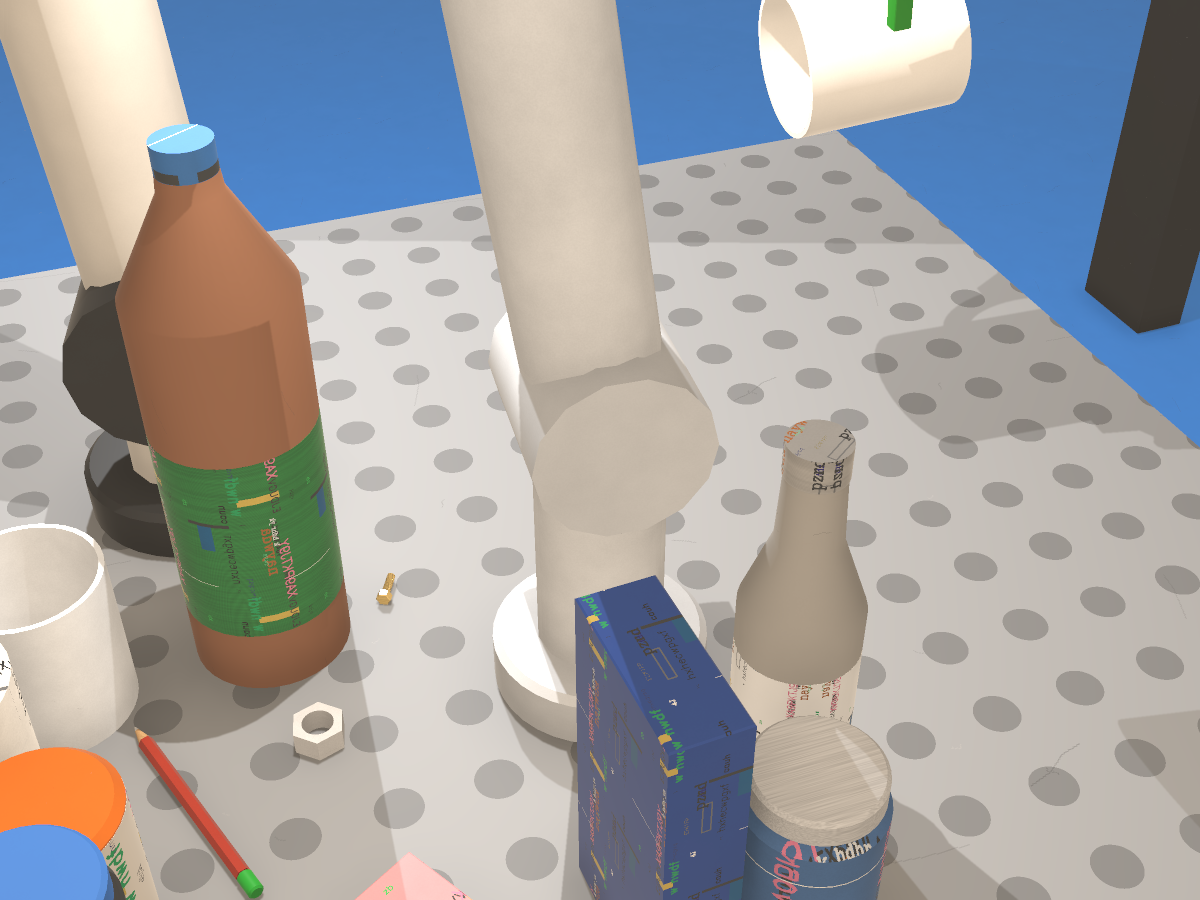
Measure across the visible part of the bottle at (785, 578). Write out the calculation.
True span ≈ 5.2 cm
Edges: (745, 575), (861, 584)
Span in pixels = √((861 − 745)² + (584 − 575)²) = 116 px
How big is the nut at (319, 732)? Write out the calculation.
True span ≈ 3.1 cm
Edges: (319, 702), (319, 759)
Span in pixels = 759 − 702 = 57 px
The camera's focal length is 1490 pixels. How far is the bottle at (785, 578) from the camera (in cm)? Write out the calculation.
Depth = focal length × true span ÷ span in pixels = 1490 × 5.2 ÷ 116 = 66.8 cm
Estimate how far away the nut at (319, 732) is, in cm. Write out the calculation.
Depth = focal length × true span ÷ span in pixels = 1490 × 3.1 ÷ 57 = 81.0 cm
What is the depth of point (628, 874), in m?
0.649
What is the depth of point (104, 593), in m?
0.768
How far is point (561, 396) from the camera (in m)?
0.669
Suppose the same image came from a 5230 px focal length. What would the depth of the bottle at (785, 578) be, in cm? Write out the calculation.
Depth = focal length × true span ÷ span in pixels = 5230 × 5.2 ÷ 116 = 234.4 cm
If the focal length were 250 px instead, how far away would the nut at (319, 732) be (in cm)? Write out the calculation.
Depth = focal length × true span ÷ span in pixels = 250 × 3.1 ÷ 57 = 13.6 cm
